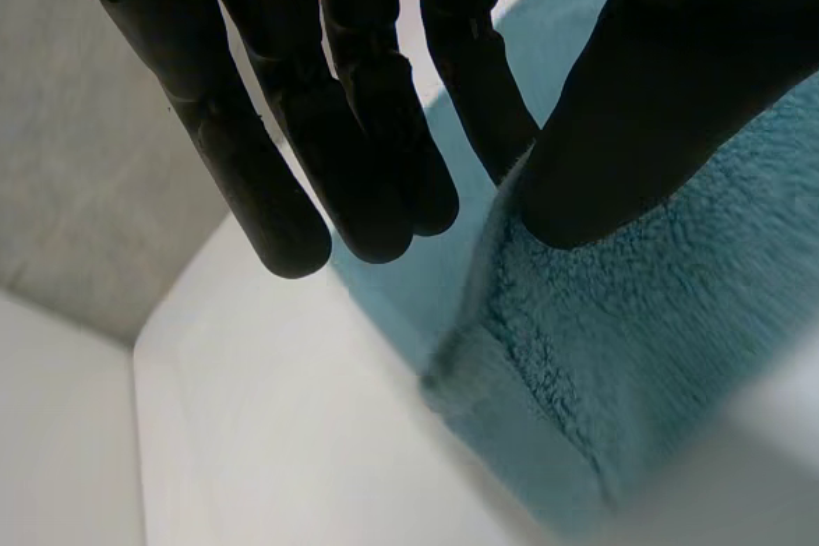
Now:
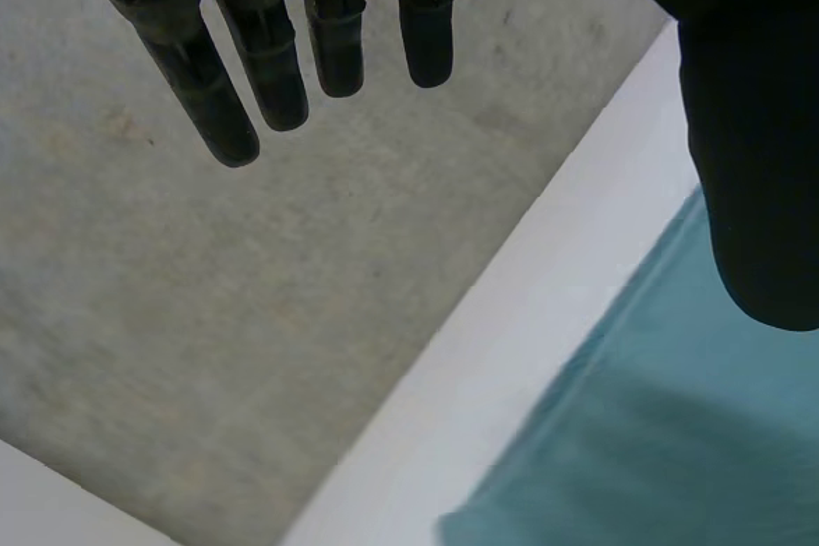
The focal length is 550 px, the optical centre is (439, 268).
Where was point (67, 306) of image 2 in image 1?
out of view
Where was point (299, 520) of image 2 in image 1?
[169, 291]
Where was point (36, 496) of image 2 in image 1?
out of view
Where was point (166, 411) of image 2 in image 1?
[13, 185]
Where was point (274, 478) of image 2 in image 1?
[140, 253]
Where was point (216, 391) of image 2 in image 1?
[69, 167]
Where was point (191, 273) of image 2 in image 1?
[21, 34]
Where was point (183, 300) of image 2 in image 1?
[15, 66]
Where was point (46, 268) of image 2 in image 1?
out of view
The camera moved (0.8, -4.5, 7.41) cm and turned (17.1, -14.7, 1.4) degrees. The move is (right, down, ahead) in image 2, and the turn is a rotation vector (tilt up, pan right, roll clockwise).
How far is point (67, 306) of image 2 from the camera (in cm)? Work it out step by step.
In image 1: out of view, so can't triangulate
Estimated depth ≈ 55.5 cm
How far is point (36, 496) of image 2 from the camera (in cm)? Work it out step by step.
In image 1: out of view, so can't triangulate
Estimated depth ≈ 49.9 cm
